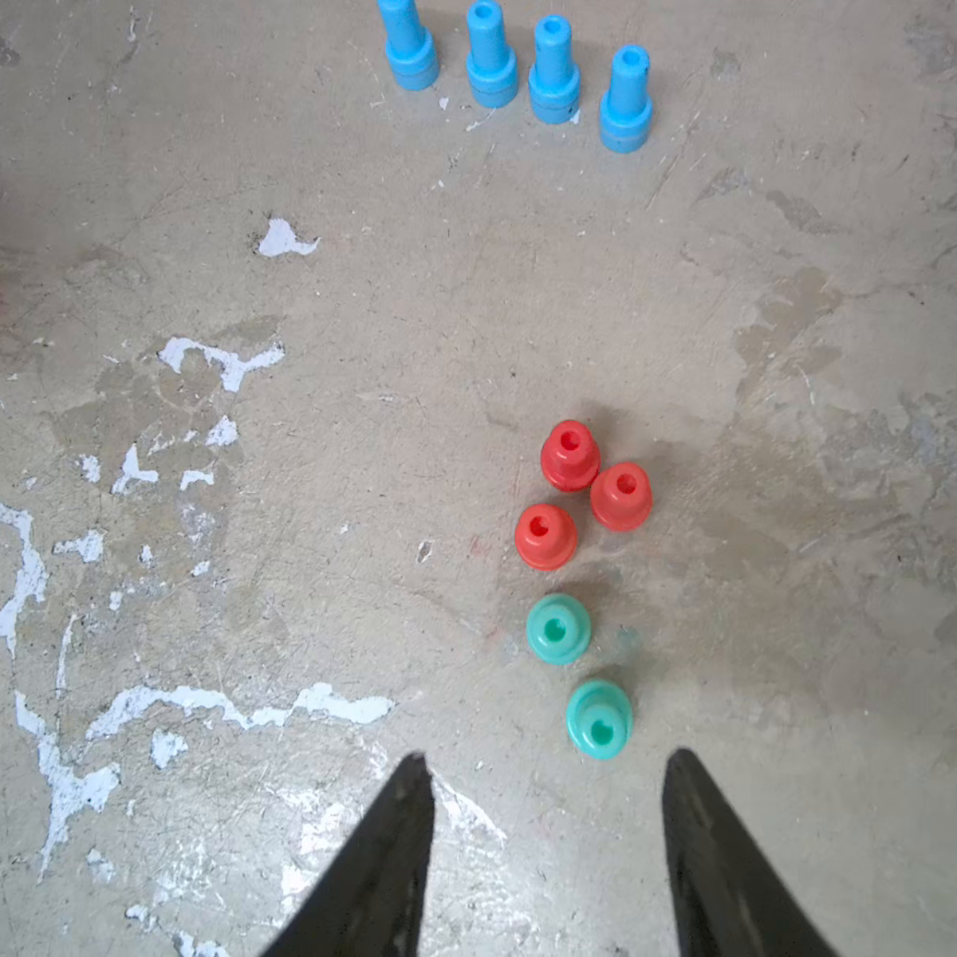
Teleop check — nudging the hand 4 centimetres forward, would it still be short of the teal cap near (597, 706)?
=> yes
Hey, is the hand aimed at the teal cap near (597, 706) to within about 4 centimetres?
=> no
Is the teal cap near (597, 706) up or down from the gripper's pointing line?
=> down
